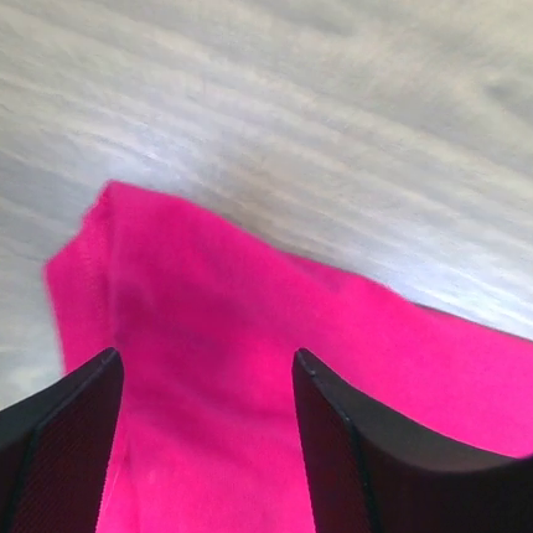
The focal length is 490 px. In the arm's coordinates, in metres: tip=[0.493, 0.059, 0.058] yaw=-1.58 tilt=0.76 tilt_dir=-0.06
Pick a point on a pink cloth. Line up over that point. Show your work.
Pink cloth: at (206, 310)
Spot straight below the gripper: (204, 334)
Gap right in the image ~ 0.001 m
Gap up in the image ~ 0.009 m
Image right, in the arm's axes = (cos(yaw), sin(yaw)) = (cos(-1.58), sin(-1.58)) = (-0.009, -1.000)
Image up, in the arm's axes = (-sin(yaw), cos(yaw)) = (1.000, -0.009)
Move = gap right * image right + gap up * image up = 0.001 * (-0.009, -1.000) + 0.009 * (1.000, -0.009) = (0.009, -0.001) m
Target = tip + move = (0.493, 0.059) + (0.009, -0.001) = (0.502, 0.058) m
Distance to move = sqrt(0.009**2 + (-0.001)**2) = 0.009 m
Lined up to begin with (within 0.02 m)? 0.009 < 0.02, so yes
